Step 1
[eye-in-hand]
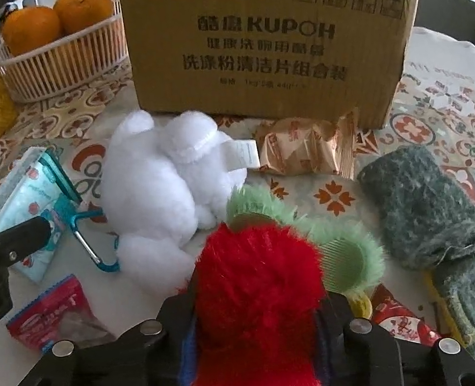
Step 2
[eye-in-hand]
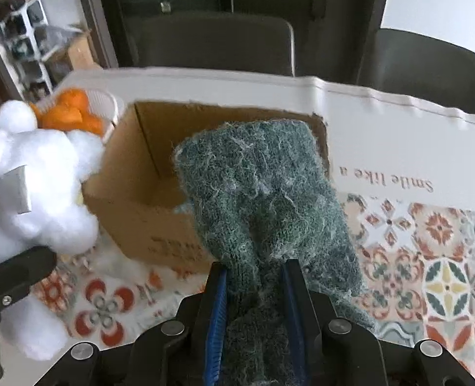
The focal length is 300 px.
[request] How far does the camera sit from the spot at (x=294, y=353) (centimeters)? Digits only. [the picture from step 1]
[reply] 8.1
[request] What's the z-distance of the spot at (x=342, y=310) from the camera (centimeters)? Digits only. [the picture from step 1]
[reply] 8.5
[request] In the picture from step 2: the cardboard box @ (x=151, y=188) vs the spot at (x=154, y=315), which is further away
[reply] cardboard box @ (x=151, y=188)
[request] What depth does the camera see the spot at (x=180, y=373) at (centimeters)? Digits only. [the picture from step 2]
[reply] 6.6
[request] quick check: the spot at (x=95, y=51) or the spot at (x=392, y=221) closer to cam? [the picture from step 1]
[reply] spot at (x=392, y=221)
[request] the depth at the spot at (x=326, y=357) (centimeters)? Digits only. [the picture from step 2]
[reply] 7.1
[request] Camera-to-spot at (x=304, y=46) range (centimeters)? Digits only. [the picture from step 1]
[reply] 20.5
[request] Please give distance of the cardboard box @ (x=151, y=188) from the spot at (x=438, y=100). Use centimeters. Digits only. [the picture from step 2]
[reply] 69.2
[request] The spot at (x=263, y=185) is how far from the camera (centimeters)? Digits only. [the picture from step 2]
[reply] 12.4
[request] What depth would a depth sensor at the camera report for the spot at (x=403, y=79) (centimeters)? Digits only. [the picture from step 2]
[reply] 61.0
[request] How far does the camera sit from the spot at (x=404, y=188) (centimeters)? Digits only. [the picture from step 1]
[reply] 18.5
